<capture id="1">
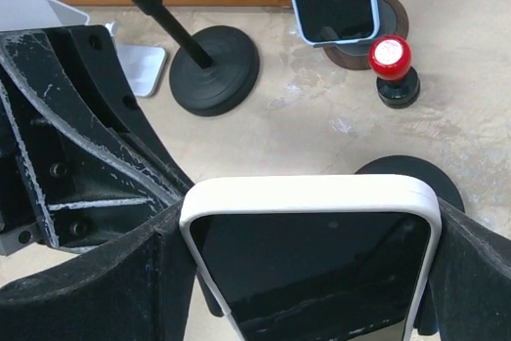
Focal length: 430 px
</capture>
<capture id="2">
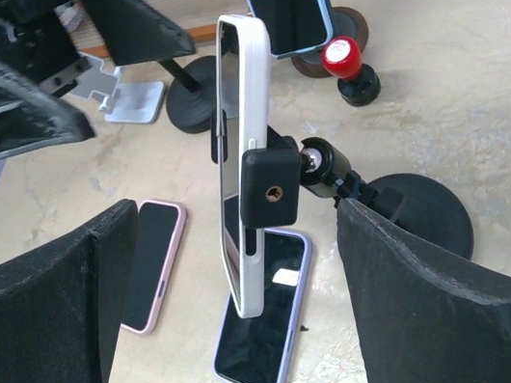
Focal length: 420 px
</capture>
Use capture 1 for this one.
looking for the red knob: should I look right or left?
right
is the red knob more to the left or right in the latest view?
right
